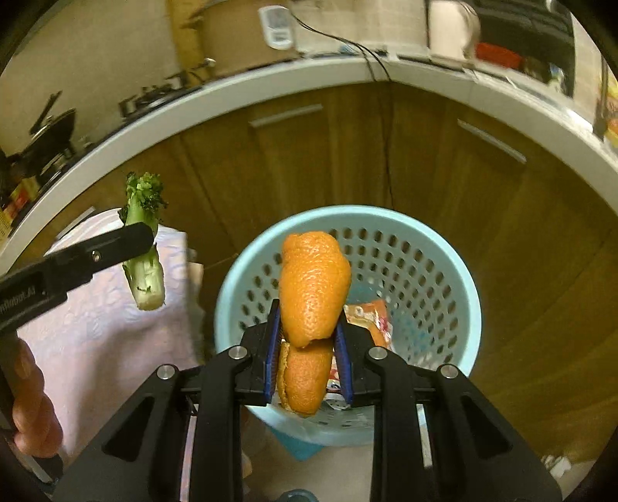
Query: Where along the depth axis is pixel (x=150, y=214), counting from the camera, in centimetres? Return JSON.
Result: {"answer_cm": 12.1}
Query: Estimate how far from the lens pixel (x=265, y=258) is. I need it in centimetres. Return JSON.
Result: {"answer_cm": 28.6}
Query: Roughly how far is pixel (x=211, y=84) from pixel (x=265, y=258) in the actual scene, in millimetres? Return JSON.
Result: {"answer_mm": 394}
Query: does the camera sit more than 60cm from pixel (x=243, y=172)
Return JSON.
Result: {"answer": false}
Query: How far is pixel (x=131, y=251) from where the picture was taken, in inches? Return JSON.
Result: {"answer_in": 4.0}
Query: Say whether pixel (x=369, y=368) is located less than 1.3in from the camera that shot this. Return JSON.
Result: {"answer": false}
